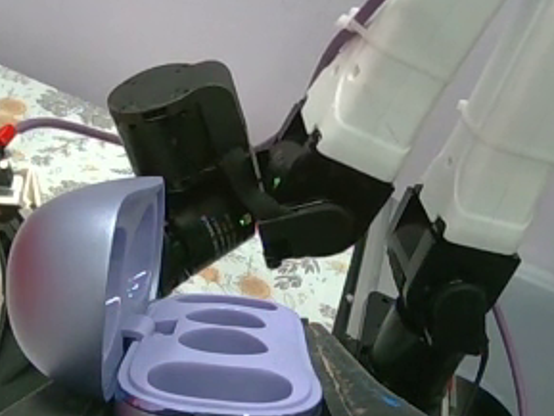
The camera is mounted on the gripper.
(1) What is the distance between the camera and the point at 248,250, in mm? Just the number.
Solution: 652
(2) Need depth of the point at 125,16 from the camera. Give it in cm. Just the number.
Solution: 78.1
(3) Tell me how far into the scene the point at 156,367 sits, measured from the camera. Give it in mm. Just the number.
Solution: 99
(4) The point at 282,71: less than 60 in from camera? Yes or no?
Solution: yes
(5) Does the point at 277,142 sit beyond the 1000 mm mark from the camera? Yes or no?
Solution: no
